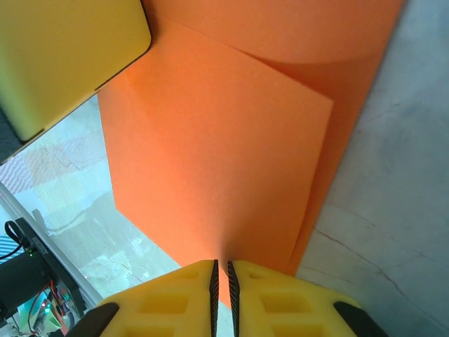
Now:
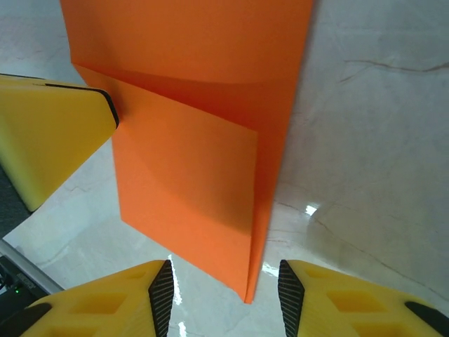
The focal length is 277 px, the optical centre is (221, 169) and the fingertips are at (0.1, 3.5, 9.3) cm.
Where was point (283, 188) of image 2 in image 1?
[329, 212]
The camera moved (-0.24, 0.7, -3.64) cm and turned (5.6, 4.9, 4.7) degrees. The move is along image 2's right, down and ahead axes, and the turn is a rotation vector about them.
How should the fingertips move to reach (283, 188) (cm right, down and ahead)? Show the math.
Same point in image 1: (329, 212)
Lens distortion: small
Corrected for the turn = (329, 212) rotated by (-5.6, -4.9, -4.7) degrees = (308, 230)
Shift in y = 230 - 188 = 42 px
Pixels from centre = 230 - 169 = 61 px
Depth = (focal length * move down - pixels from centre * move ahead) / shift = (277 * 0.7 - 61 * (-3.64)) / 42 = (193.9 - (-222.04)) / 42 = 415.94 / 42 = 9.9 cm
Right of the camera = (x - centre x) * depth / focal length = (283 - 221) * 9.9 / 277 = 2.2 cm
Down from the camera = (y - centre y) * depth / focal length = (188 - 169) * 9.9 / 277 = 0.7 cm
From the fingertips = (right, down, depth) - fingertips = (2.2, 0.7, 9.9) - (0.1, 3.5, 9.3) = (2.1, -2.8, 0.6) cm
Between the fingers? no
